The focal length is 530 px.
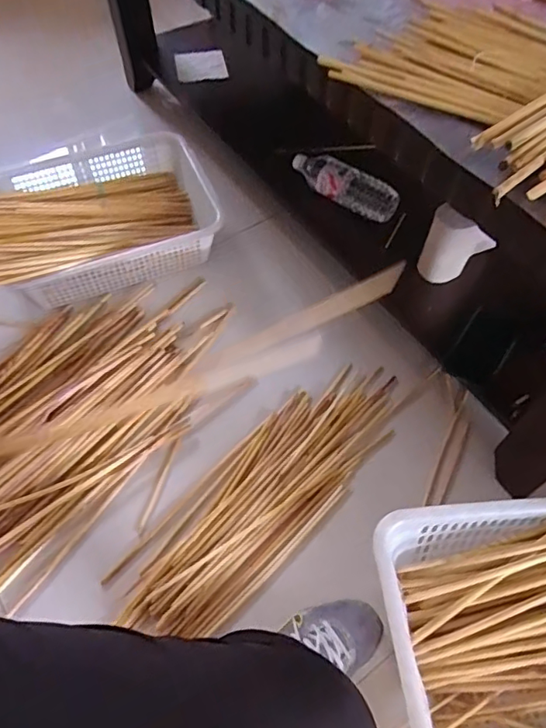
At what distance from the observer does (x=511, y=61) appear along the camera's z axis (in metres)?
0.611

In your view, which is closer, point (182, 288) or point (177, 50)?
point (182, 288)

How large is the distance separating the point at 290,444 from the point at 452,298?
1.258ft

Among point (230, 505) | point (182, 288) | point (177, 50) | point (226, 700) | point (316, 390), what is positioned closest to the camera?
point (226, 700)

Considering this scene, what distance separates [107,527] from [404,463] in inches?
18.96

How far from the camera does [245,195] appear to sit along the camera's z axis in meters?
1.185

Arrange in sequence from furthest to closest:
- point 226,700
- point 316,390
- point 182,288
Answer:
1. point 182,288
2. point 316,390
3. point 226,700

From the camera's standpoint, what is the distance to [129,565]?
764 mm

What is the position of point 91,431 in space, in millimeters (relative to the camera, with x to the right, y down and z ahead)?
(-298, 110, 870)

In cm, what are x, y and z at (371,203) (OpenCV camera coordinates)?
(18.8, -30.5, 100.7)

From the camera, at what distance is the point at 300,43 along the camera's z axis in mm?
661

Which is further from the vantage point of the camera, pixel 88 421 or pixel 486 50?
pixel 88 421

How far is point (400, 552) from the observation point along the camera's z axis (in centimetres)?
70.1

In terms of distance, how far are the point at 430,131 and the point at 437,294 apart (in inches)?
15.78

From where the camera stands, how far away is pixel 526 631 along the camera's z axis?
644 millimetres

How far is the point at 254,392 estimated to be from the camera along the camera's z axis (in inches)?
36.53

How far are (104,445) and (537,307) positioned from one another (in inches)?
28.99

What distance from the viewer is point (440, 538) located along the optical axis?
0.698m

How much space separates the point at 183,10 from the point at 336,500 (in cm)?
154.3

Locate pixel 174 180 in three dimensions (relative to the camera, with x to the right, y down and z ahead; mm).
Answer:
(-221, -410, 1184)

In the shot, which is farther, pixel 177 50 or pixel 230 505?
pixel 177 50

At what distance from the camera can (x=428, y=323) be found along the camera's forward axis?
94.5 centimetres

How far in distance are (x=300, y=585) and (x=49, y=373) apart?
1.814 ft
